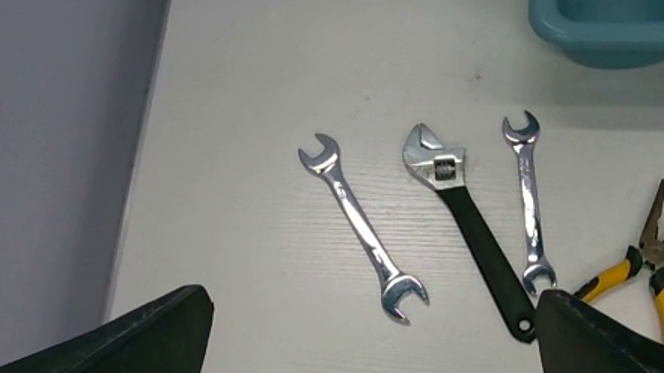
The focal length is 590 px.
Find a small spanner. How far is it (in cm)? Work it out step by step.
Pixel: (362, 224)
Edge pixels: (316, 154), (403, 296)
Span in pixels = √((403 − 316)² + (296 − 154)²) = 167 px
Actual span ≈ 13.9 cm
Distance from the camera = focal length × actual span / span in pixels = 590 × 13.9 / 167 = 49.1 cm
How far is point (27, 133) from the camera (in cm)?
42.3
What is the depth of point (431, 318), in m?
0.45
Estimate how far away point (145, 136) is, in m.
0.51
